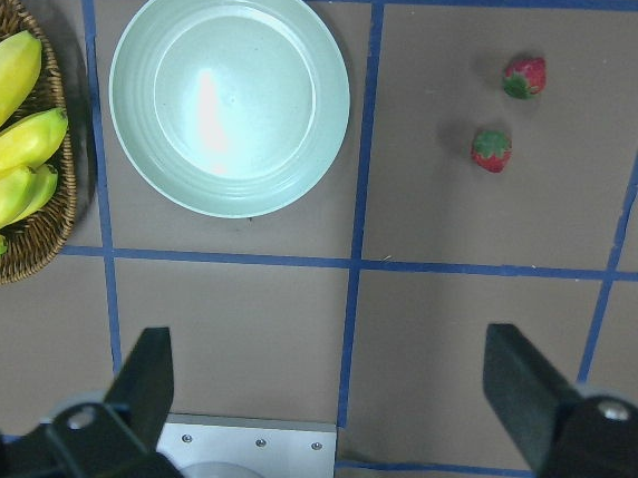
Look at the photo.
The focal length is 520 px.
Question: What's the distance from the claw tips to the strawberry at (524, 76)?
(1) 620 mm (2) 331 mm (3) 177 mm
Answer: 2

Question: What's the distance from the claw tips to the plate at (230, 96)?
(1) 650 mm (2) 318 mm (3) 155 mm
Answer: 2

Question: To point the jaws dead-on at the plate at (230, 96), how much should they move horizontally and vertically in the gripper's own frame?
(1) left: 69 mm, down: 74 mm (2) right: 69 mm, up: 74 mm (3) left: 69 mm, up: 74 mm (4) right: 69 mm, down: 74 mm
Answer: 3

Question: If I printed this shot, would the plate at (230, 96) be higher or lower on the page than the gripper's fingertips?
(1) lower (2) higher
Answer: 2

